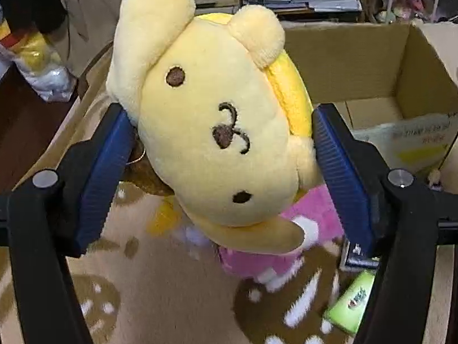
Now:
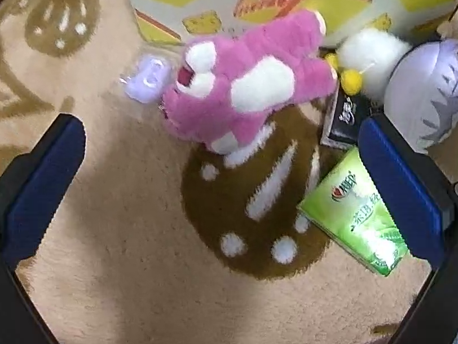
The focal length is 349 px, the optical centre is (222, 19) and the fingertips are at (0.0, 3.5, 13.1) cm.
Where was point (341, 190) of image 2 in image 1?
[355, 301]
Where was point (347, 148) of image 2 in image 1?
[359, 271]
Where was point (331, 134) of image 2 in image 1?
[347, 262]
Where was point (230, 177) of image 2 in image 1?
[271, 298]
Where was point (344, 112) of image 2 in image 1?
[356, 246]
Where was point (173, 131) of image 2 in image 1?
[229, 269]
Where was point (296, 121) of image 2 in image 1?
[320, 255]
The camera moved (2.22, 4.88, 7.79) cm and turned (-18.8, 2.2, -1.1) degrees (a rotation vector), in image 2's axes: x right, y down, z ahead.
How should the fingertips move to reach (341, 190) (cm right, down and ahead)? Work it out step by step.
Match in image 1: (355, 301)
Lens distortion: too large to triangulate
Depth ≈ 18.3 cm
Right of the camera ≈ 7.2 cm
Down from the camera ≈ 10.3 cm
From the fingertips = (right, down, depth) - fingertips = (7.2, 10.3, 18.3) - (0.0, 3.5, 13.1) = (7.2, 6.8, 5.2) cm
Is that point where the fingertips would close? no
